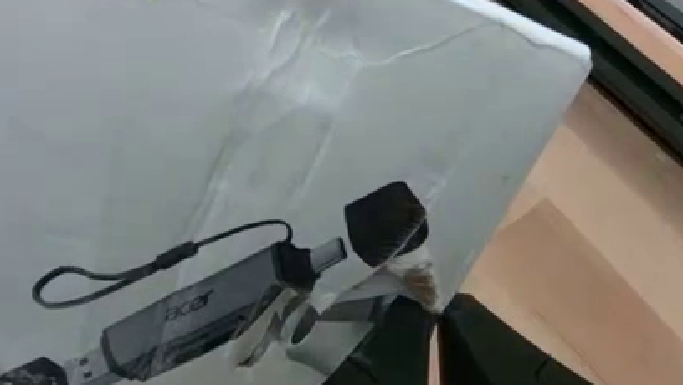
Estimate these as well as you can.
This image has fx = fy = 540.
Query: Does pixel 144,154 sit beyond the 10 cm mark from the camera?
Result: no
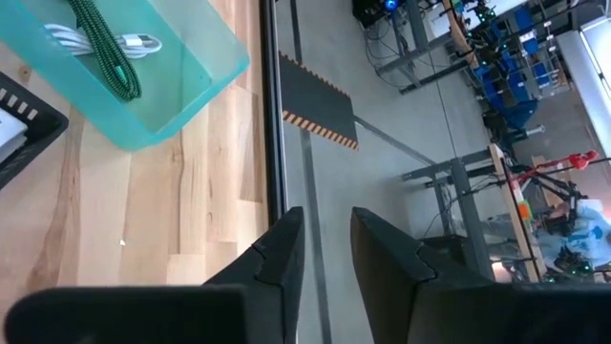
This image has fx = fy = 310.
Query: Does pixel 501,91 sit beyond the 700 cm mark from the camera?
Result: no
